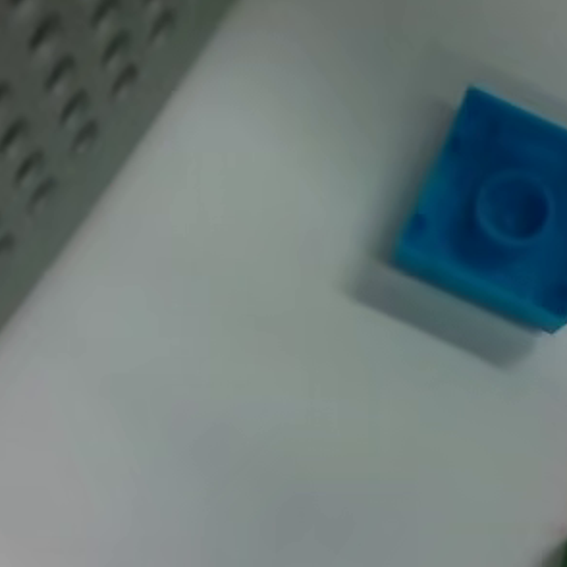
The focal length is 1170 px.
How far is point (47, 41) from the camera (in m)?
0.141
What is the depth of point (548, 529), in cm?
20.0
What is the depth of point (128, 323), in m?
0.204
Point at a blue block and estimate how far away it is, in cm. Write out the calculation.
Position in the image: (519, 199)
Endpoints: (474, 302), (553, 124)
Size in the image = √((553 − 474)² + (302 − 124)²) = 195 px
Real size ≈ 3.3 cm
Depth = focal length × real size / size in the image = 1170 × 3.3 / 195 = 19.8 cm
